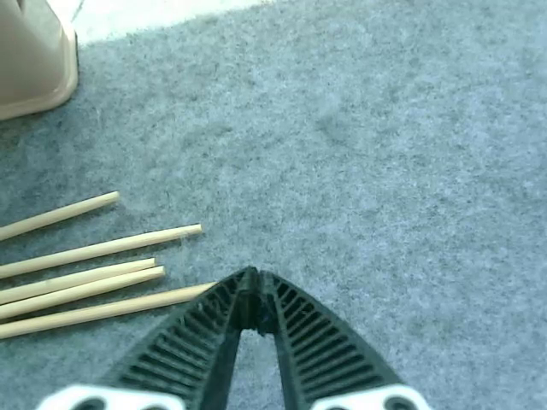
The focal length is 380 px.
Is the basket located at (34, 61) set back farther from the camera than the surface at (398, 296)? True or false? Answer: True
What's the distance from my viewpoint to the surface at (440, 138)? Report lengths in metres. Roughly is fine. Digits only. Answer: 0.19
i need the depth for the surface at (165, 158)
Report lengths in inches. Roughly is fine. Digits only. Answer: 8
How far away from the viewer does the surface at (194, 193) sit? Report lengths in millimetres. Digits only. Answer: 186
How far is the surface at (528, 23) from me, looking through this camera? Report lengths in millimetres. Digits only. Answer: 223
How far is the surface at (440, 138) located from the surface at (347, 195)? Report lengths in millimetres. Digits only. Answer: 57
